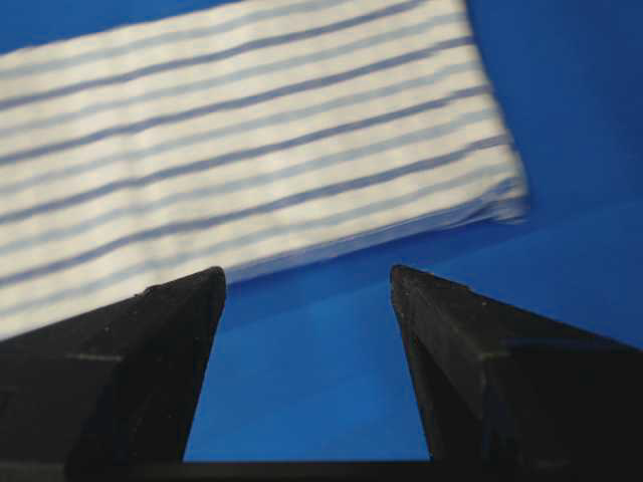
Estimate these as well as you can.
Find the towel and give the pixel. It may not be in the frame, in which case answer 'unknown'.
(242, 141)

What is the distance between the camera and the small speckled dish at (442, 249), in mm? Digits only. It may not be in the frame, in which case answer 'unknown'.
unknown

